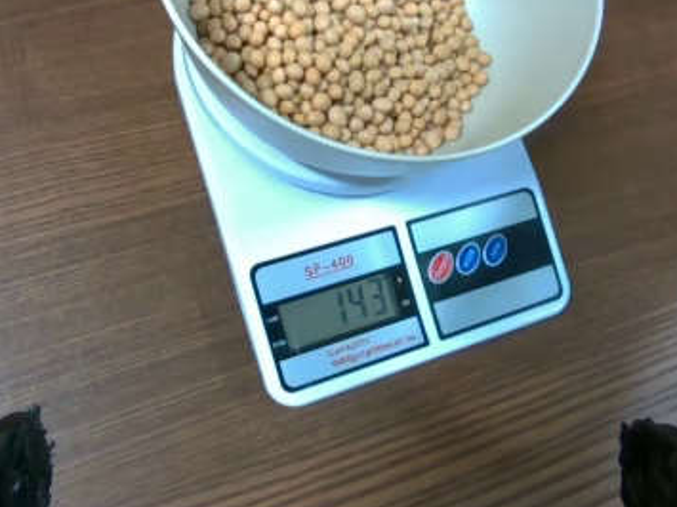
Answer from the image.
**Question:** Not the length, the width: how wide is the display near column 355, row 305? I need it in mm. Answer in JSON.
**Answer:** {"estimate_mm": 20}

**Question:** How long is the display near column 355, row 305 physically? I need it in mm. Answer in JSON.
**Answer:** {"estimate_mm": 50}

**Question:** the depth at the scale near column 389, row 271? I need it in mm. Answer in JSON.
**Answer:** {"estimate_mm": 274}

